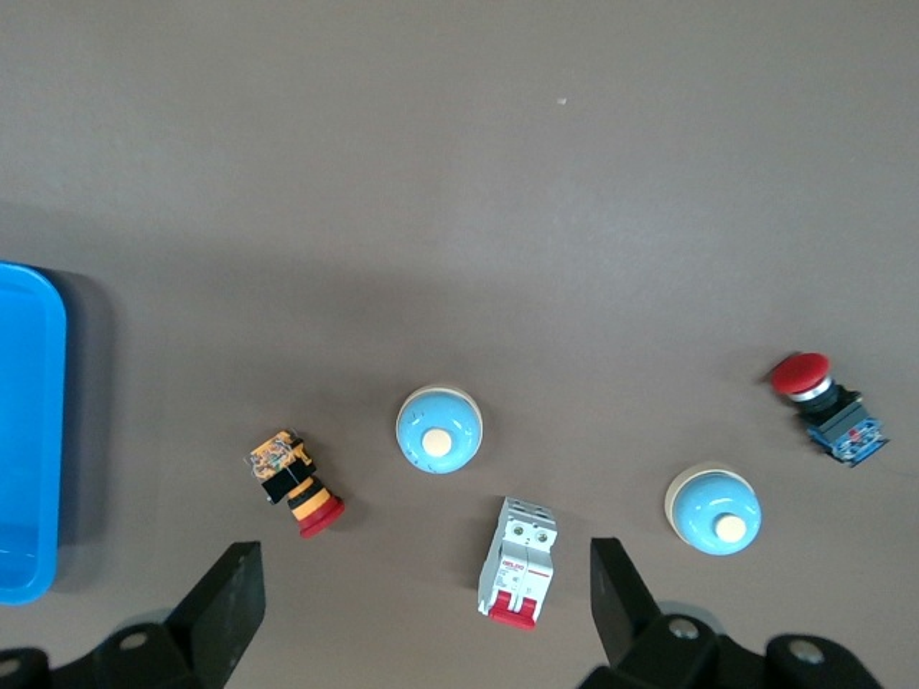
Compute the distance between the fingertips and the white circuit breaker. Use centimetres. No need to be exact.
The white circuit breaker is located 23 cm from the end effector's fingertips.
